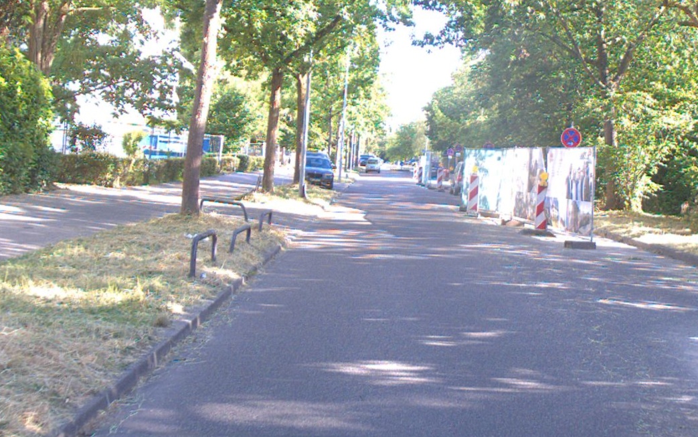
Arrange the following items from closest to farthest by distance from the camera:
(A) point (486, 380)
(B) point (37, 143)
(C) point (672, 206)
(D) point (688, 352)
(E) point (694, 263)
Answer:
1. (A) point (486, 380)
2. (D) point (688, 352)
3. (E) point (694, 263)
4. (B) point (37, 143)
5. (C) point (672, 206)

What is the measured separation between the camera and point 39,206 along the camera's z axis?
851 inches

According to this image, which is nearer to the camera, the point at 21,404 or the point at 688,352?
the point at 21,404

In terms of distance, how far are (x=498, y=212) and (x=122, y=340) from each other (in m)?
25.3

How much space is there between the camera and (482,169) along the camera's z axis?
34.1 meters

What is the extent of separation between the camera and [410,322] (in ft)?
34.1

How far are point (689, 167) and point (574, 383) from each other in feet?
92.7

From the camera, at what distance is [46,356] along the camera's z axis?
6.80 m

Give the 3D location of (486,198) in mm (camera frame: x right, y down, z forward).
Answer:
(4297, -591, 33680)

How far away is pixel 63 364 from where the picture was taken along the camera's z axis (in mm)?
6714

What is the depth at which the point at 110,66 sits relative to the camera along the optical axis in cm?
3729

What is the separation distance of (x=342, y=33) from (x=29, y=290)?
93.9ft

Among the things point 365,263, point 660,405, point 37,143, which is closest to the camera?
point 660,405

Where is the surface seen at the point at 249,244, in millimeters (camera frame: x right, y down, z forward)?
(-1462, 364, 15961)

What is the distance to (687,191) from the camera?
126ft

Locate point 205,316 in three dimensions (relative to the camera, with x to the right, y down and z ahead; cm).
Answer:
(-132, 87, 1009)

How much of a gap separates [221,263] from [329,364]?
5.17m

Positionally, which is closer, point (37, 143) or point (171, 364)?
point (171, 364)

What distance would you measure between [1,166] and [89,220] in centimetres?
400

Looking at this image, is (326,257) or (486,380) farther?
(326,257)

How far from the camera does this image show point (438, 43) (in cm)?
3593

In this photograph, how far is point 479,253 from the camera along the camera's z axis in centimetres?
1854

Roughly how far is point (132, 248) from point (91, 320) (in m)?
5.25
